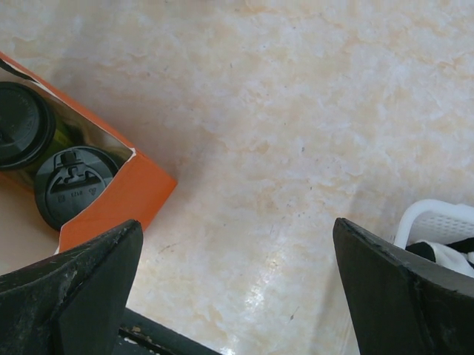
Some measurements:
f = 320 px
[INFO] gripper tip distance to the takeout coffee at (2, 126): 29 cm.
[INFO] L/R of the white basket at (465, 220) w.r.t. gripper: Right.
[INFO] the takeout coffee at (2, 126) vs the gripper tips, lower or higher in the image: Higher.
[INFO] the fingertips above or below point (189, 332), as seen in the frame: Above.
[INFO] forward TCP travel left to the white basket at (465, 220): 12 cm.
